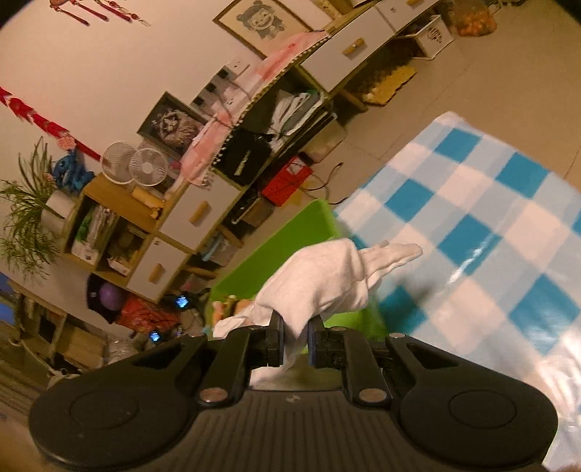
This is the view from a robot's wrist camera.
Q: How far off is the surface at (242, 332) from whoever took this picture? Use inches.
A: 3.6 inches
Q: Say the depth of the surface at (401, 49). Use inches.
A: 40.1 inches
Q: Relative to the camera, is the surface at (197, 304) farther off than the surface at (231, 94)? (yes/no)
A: yes
